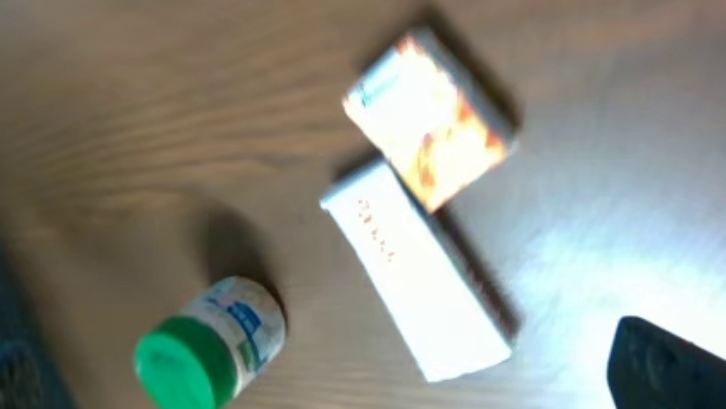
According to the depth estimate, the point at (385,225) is 306mm from the camera.
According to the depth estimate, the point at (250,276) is 397mm from the camera.
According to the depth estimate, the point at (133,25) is 363mm from the camera.
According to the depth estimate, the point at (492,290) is 319mm from the camera.
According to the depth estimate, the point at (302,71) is 321mm from the camera.
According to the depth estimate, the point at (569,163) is 277mm from the camera.
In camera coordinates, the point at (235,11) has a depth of 325mm.
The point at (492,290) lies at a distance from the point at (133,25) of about 287mm.
